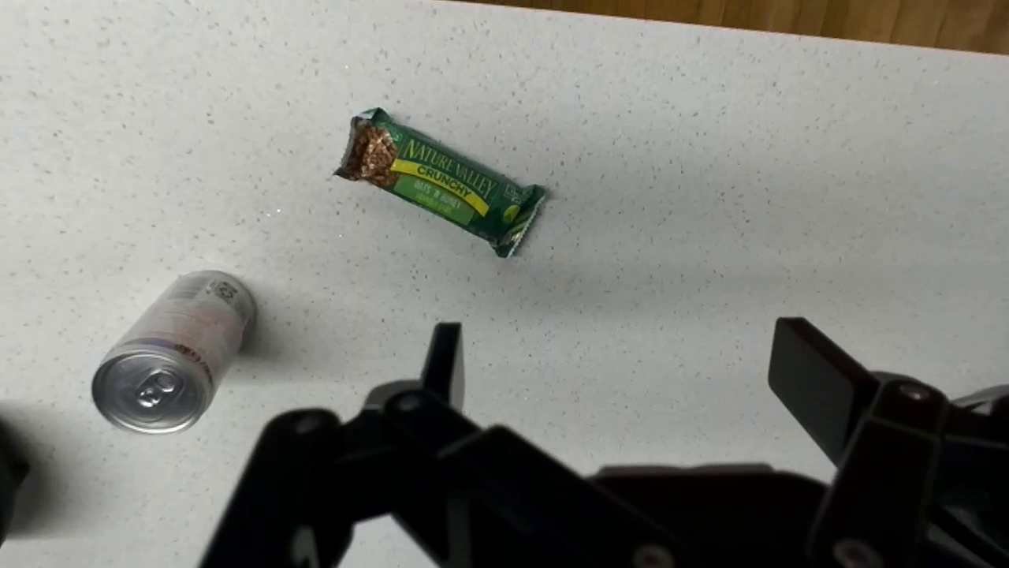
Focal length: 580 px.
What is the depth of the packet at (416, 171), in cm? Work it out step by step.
Actual size: about 13.1 cm
Edge pixels: (348, 138), (531, 226)
Apparent size = sqrt((531 - 348)^2 + (226 - 138)^2) = 203 px
Depth = focal length * actual size / apparent size = 580 * 13.1 / 203 = 37.4 cm
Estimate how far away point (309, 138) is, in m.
0.361
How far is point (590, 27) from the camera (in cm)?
36.1
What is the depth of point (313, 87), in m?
0.350
